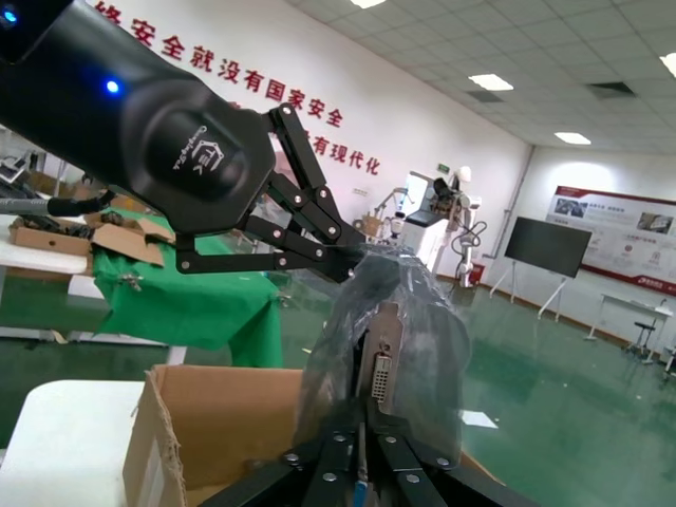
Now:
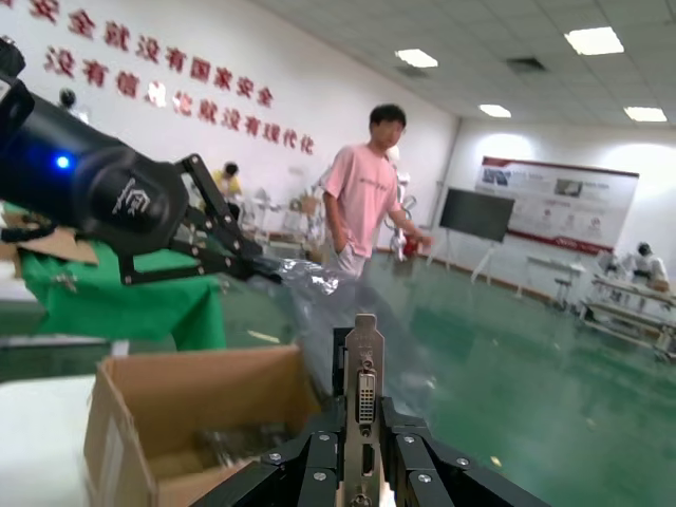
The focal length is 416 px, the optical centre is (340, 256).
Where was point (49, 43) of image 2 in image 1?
hidden
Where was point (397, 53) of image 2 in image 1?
[471, 77]
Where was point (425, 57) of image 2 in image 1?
[499, 82]
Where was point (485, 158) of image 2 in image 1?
[559, 188]
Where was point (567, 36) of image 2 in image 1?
[663, 59]
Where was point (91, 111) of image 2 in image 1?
hidden
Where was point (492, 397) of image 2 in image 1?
[563, 448]
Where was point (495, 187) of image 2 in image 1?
[569, 218]
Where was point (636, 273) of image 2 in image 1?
out of view
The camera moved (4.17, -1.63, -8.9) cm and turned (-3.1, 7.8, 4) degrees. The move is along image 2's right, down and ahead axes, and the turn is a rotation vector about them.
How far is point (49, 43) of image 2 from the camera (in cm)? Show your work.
Same point in image 1: hidden, so can't triangulate
Depth ~ 468.8 cm
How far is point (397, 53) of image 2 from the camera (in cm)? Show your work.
Same point in image 1: (471, 77)
Lens distortion: small
Without the rotation = (471, 77) rotated by (3.1, -7.8, -4) degrees = (400, 49)
Shift in y = 49 - 53 = -4 px, too small to triangulate
Depth ~ 665.5 cm
